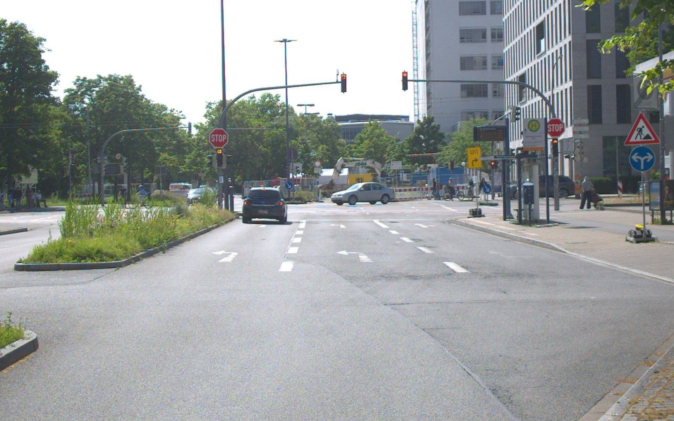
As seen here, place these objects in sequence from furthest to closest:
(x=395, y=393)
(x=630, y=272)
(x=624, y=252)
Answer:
(x=624, y=252), (x=630, y=272), (x=395, y=393)

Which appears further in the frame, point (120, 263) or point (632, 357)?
point (120, 263)

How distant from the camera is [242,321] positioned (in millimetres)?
14395

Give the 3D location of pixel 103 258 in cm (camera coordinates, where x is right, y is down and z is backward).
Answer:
(-420, 86, -2302)

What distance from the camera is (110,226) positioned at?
2731 centimetres

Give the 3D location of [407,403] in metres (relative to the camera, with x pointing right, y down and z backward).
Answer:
(0.49, 1.33, -8.90)

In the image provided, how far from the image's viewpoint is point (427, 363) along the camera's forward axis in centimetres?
1110

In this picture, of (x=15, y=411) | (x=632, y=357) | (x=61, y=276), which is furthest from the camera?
(x=61, y=276)

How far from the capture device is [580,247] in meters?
29.6

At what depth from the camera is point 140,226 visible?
2504 cm

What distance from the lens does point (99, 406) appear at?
8.75m

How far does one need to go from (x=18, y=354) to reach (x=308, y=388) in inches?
102

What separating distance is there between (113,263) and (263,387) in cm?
1345

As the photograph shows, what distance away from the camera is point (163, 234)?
1113 inches

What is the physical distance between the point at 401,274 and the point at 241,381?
12131mm

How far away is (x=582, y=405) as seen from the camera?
28.9 ft

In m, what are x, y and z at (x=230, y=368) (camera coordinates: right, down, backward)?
(-0.88, 1.30, -10.65)

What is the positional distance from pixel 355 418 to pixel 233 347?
4008 millimetres

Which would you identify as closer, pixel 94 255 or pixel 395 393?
pixel 395 393

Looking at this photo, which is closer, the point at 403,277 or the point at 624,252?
the point at 403,277

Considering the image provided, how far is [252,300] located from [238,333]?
12.7ft

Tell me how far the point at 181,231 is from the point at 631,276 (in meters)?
12.9

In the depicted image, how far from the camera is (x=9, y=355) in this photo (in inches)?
410
